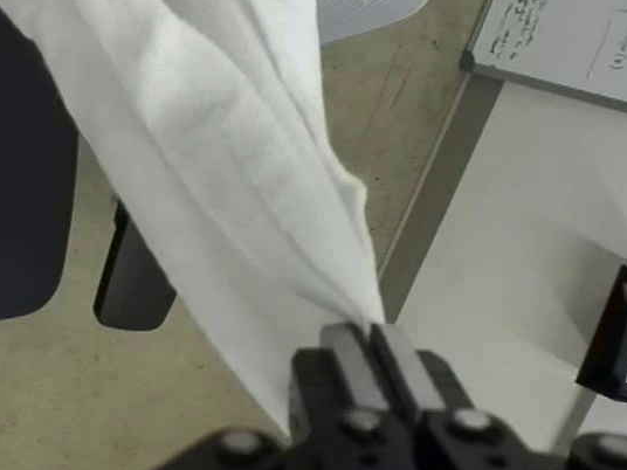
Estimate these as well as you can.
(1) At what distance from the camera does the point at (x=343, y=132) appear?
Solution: 179.6 centimeters
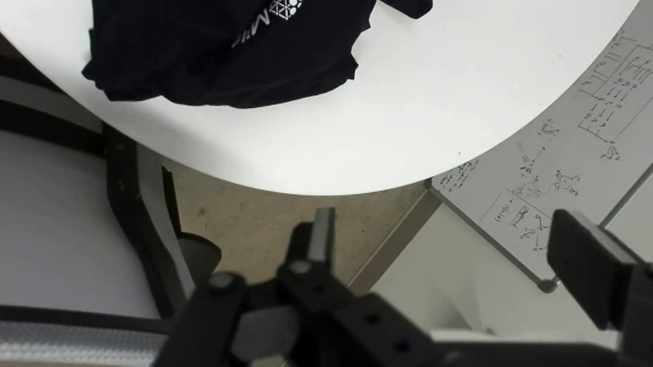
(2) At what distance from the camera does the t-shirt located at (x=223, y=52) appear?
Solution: 43.1 centimeters
